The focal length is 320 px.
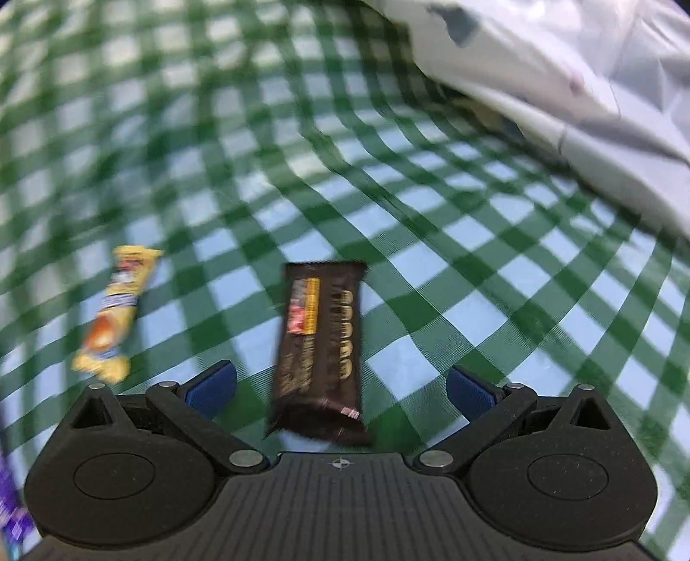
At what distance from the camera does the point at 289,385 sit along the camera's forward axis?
15.3 centimetres

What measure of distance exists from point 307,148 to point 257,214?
11.0 centimetres

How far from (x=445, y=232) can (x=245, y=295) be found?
156 millimetres

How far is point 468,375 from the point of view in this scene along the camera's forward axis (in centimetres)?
11.3

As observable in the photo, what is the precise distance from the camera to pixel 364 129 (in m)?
0.364

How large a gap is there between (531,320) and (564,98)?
0.308 meters

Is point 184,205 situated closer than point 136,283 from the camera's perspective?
No

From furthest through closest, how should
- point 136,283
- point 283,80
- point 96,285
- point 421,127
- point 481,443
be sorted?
point 421,127, point 283,80, point 96,285, point 136,283, point 481,443

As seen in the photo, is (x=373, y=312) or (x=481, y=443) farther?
(x=373, y=312)

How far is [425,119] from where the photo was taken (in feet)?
1.292

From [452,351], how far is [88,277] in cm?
31.3

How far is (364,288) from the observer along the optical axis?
20.6 cm

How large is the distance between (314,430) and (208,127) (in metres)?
0.306

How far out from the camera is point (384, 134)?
36.2cm

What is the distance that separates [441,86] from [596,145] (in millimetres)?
287

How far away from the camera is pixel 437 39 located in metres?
0.294

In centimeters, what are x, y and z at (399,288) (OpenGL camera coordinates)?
(3.7, 0.1, -20.4)

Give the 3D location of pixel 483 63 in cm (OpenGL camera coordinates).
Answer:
(16.9, 26.9, -28.7)

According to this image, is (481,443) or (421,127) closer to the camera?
(481,443)

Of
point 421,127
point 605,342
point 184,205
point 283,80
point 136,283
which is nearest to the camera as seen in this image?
point 605,342

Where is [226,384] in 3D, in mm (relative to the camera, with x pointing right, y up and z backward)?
(-46, -38, -119)

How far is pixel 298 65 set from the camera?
12.70 inches

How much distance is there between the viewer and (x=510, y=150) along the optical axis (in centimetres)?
34.3
